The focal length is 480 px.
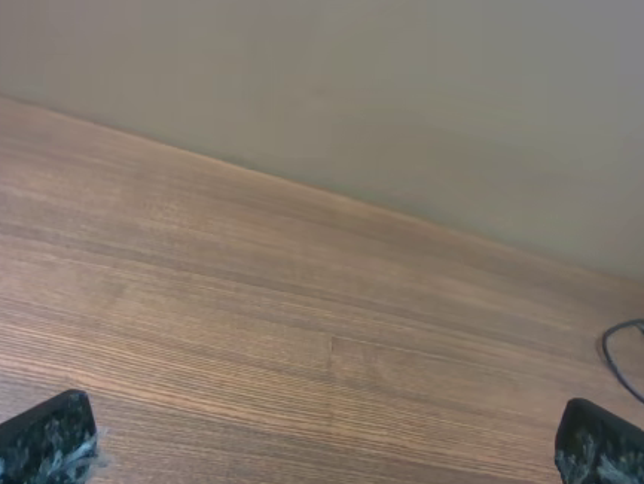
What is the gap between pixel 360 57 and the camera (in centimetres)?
56.2

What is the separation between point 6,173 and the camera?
43.9cm

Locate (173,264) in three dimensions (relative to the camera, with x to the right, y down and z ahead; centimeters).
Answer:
(-12.3, 1.9, 40.3)

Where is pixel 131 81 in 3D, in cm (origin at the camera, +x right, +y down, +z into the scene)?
(-22.4, -18.9, 57.2)

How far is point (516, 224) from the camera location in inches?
26.63

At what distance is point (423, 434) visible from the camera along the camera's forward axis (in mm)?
331

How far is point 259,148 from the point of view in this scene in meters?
0.615

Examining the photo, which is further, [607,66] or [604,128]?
[604,128]

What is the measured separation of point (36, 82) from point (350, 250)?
0.418 meters

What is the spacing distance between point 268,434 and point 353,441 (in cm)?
5.6

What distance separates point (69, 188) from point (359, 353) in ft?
1.003

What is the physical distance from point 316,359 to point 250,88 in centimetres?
35.6

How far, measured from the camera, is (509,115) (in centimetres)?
60.0

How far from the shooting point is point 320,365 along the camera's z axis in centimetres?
35.7

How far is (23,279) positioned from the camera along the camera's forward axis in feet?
1.106

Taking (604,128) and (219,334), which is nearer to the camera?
(219,334)

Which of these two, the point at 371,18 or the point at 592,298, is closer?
the point at 371,18
